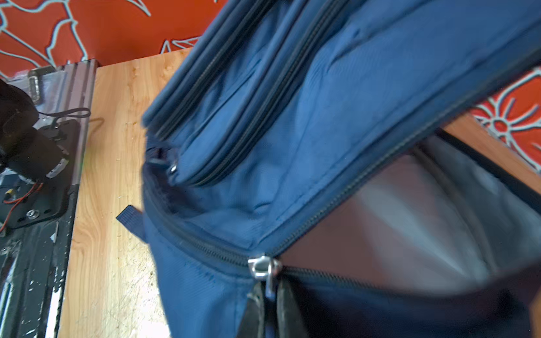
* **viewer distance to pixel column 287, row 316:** 7 cm
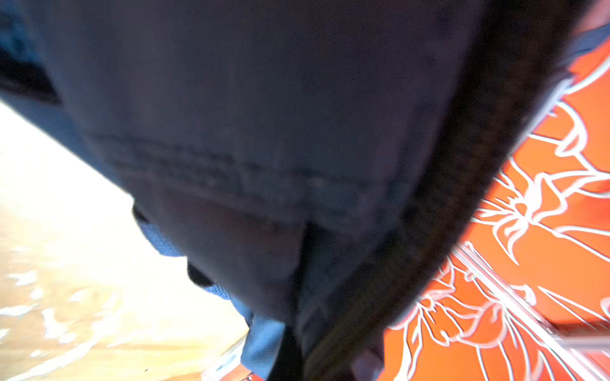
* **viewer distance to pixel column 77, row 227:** 9 cm
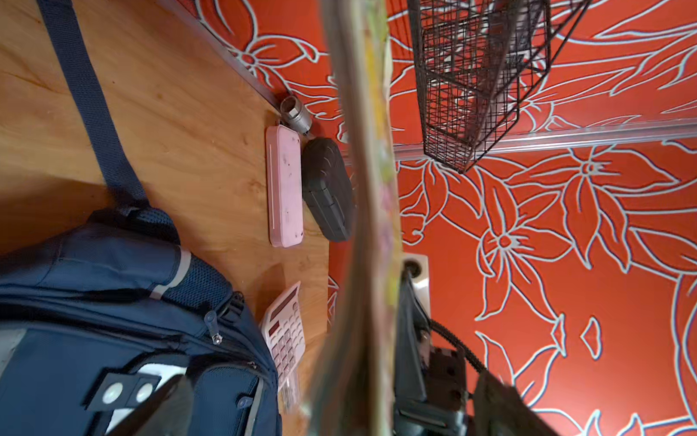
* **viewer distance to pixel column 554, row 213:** 74 cm
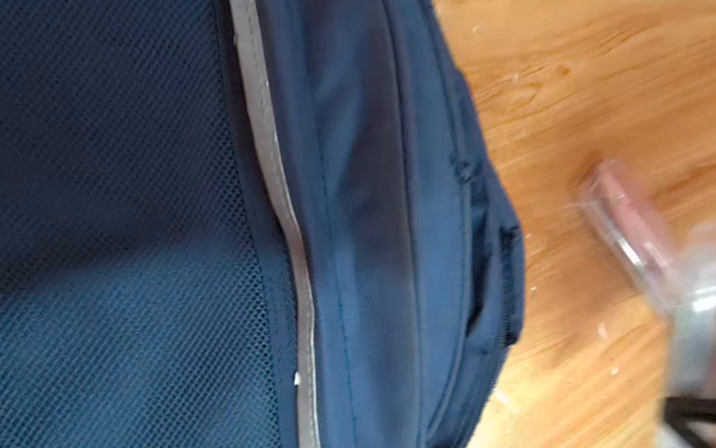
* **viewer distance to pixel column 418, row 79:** 19 cm
